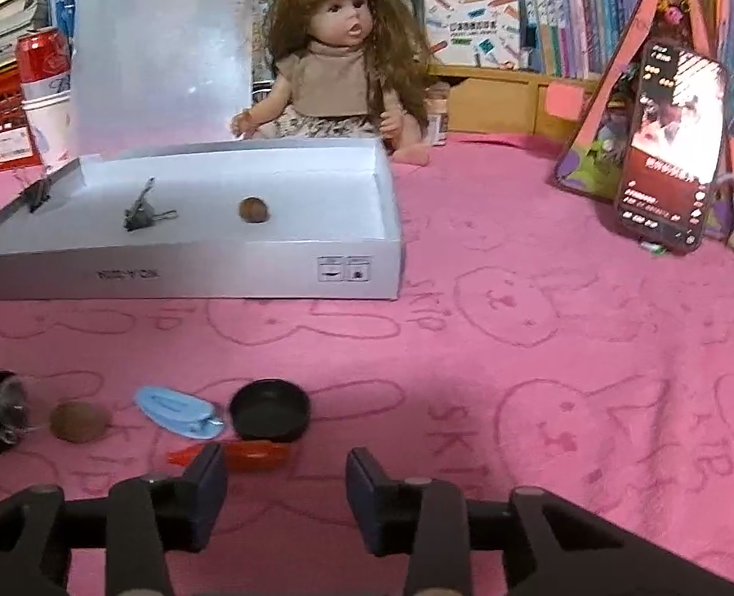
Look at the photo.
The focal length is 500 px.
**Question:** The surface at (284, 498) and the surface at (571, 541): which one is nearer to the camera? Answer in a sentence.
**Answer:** The surface at (284, 498) and the surface at (571, 541) differ in depth, and the closer of them is the surface at (571, 541).

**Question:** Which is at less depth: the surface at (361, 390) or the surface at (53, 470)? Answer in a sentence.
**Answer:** Between the surface at (361, 390) and the surface at (53, 470), the one more in the foreground is the surface at (53, 470).

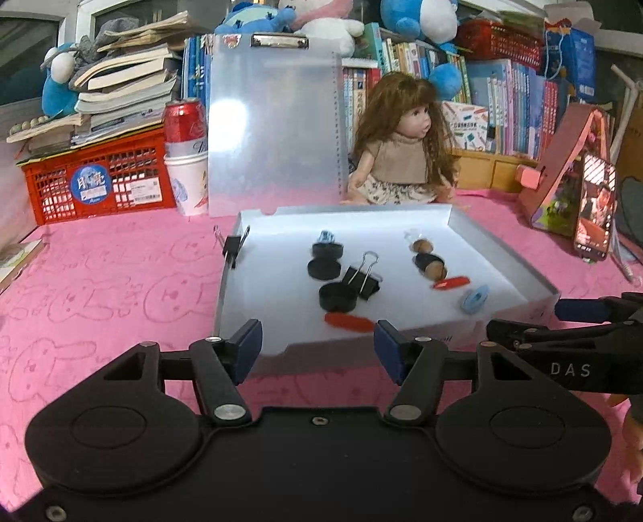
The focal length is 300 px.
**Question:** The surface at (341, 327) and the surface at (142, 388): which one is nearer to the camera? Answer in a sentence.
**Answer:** The surface at (341, 327) and the surface at (142, 388) differ in depth, and the closer of them is the surface at (142, 388).

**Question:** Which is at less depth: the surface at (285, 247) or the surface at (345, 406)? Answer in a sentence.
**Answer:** Between the surface at (285, 247) and the surface at (345, 406), the one more in the foreground is the surface at (345, 406).

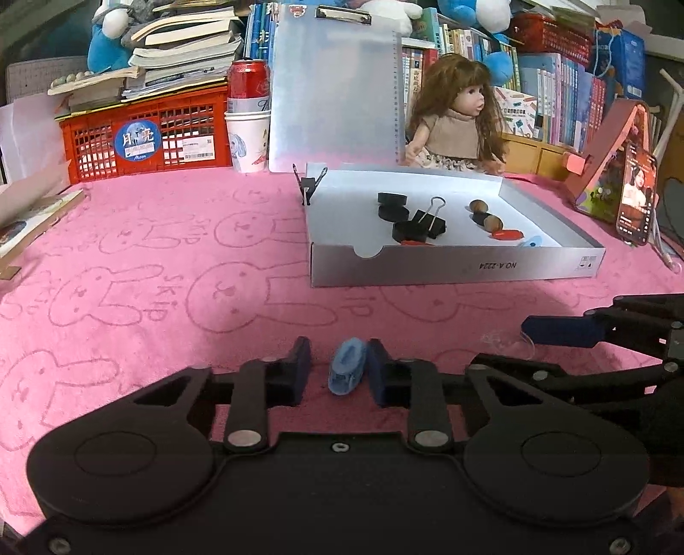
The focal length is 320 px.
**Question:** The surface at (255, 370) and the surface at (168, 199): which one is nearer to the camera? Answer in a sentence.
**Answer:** The surface at (255, 370) and the surface at (168, 199) differ in depth, and the closer of them is the surface at (255, 370).

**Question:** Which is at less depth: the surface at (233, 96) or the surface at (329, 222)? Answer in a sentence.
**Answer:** Between the surface at (233, 96) and the surface at (329, 222), the one more in the foreground is the surface at (329, 222).

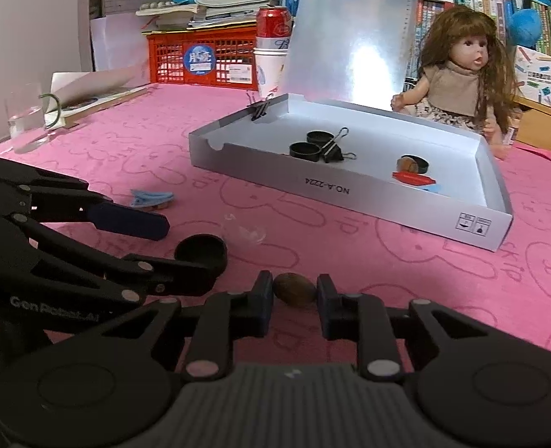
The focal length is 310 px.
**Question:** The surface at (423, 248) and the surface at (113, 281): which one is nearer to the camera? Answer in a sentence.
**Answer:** The surface at (423, 248) and the surface at (113, 281) differ in depth, and the closer of them is the surface at (113, 281).

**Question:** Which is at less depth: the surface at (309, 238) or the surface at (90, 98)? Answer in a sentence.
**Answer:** Between the surface at (309, 238) and the surface at (90, 98), the one more in the foreground is the surface at (309, 238).

